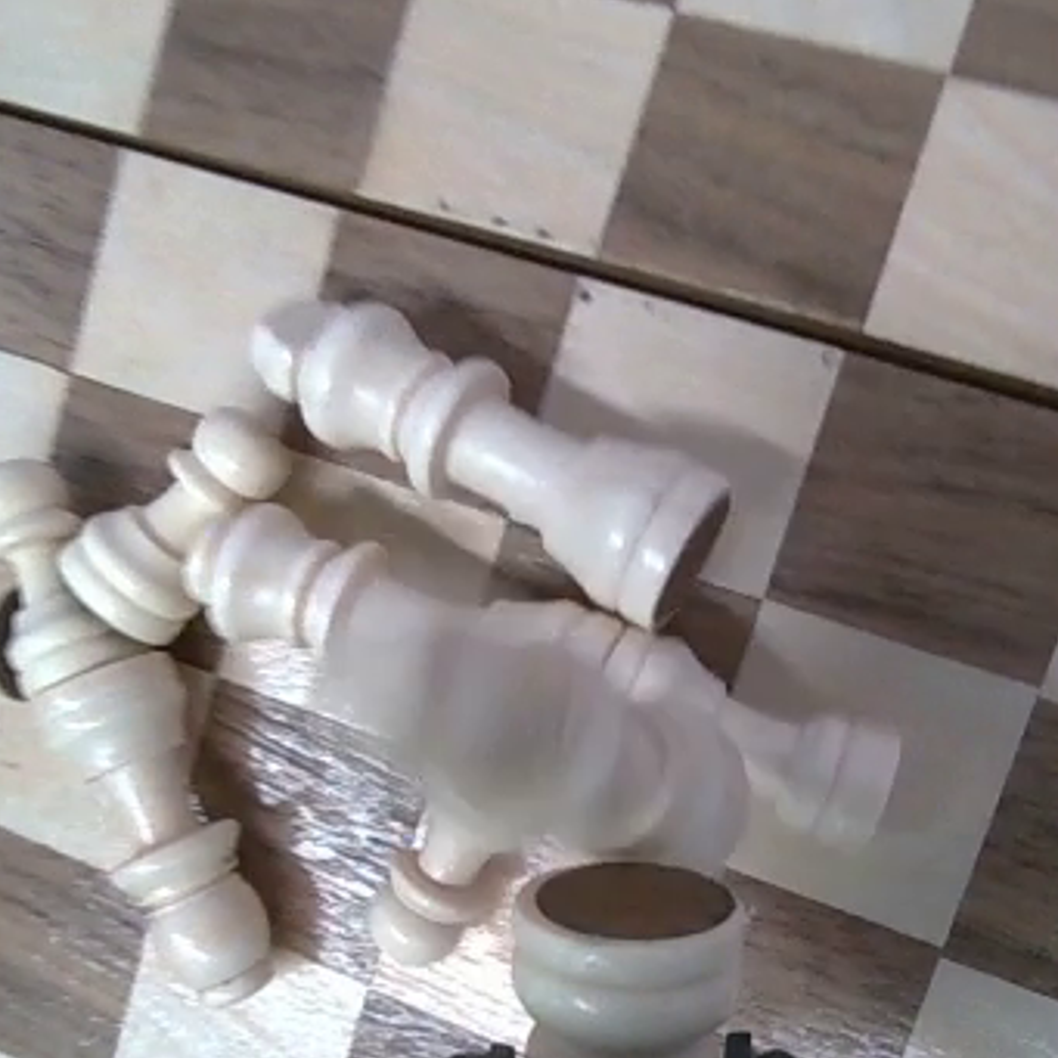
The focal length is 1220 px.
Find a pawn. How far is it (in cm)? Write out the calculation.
Location: (122, 563)
Endpoints: (96, 613), (272, 438)
Size in pixels = √((272 − 96)² + (613 − 438)²) = 248 px
Physical size ≈ 2.9 cm
Distance = focal length × physical size ÷ size in pixels = 1220 × 2.9 ÷ 248 = 14.3 cm
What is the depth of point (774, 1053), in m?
0.09
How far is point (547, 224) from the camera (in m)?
0.14
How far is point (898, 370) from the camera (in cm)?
12.8
